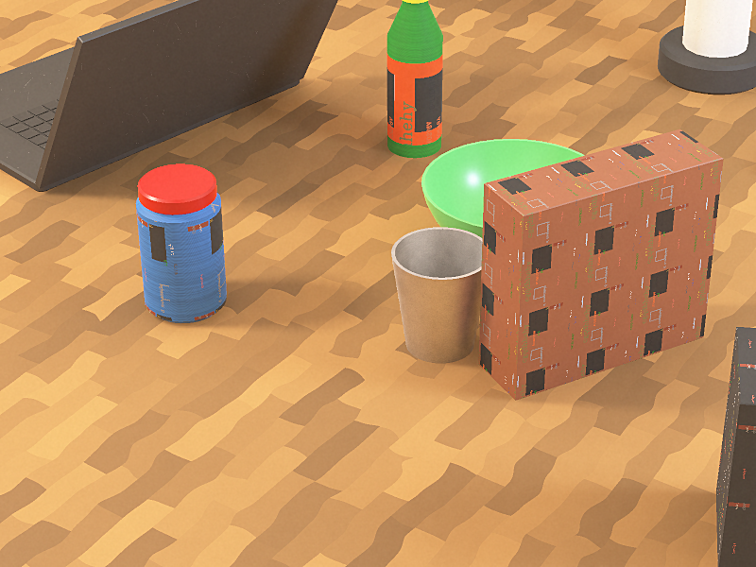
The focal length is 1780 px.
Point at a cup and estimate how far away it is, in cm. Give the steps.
Position in the image: (438, 301)
Edges: (436, 227), (436, 362)
Span in pixels = 362 − 227 = 135 px
Real span ≈ 11.8 cm
Depth = focal length × real span ÷ span in pixels = 1780 × 11.8 ÷ 135 = 155.6 cm
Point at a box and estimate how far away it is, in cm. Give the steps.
Position in the image: (596, 261)
Edges: (481, 296), (714, 232)
Span in pixels = √((714 − 481)² + (296 − 232)²) = 242 px
Real span ≈ 20.7 cm
Depth = focal length × real span ÷ span in pixels = 1780 × 20.7 ÷ 242 = 152.3 cm
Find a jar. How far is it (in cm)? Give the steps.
Position in the image: (181, 243)
Edges: (176, 164), (186, 322)
Span in pixels = √((186 − 176)² + (322 − 164)²) = 158 px
Real span ≈ 14.1 cm
Depth = focal length × real span ÷ span in pixels = 1780 × 14.1 ÷ 158 = 158.8 cm
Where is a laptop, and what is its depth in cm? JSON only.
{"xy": [150, 82], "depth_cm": 177.3}
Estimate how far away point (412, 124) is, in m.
1.837
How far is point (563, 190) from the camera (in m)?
1.433
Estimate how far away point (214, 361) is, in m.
1.549
